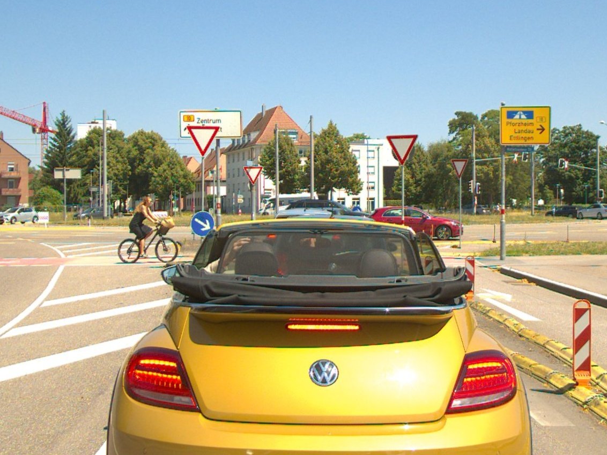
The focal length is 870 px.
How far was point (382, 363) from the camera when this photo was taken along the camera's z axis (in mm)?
3326

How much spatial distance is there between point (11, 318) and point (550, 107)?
17.9 meters

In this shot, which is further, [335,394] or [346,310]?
[346,310]

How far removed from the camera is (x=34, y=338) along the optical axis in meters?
10.5

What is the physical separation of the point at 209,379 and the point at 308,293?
57cm

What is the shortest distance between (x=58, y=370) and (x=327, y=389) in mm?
5608

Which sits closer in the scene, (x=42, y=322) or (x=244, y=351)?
(x=244, y=351)

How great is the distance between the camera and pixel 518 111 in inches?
1004

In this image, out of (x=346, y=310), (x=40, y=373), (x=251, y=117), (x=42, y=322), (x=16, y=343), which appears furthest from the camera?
(x=251, y=117)

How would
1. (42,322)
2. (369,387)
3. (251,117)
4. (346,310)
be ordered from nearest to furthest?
(369,387) < (346,310) < (42,322) < (251,117)

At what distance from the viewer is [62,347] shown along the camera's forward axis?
979cm

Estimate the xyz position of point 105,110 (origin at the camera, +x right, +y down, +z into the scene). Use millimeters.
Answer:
(-16052, -9072, 70647)

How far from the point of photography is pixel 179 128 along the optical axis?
2495 cm

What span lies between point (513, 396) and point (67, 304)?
11841 millimetres

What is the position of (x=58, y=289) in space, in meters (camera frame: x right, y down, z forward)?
(-4.75, 1.15, 16.96)

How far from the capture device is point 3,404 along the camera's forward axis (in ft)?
22.7

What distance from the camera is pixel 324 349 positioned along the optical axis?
3377 mm

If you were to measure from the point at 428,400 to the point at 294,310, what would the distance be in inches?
24.0

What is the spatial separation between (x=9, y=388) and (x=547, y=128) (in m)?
20.8

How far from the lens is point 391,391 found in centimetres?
323

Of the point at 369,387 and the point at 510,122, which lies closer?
the point at 369,387

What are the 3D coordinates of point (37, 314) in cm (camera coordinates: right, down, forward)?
(-397, 123, 1305)

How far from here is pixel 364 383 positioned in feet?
10.6
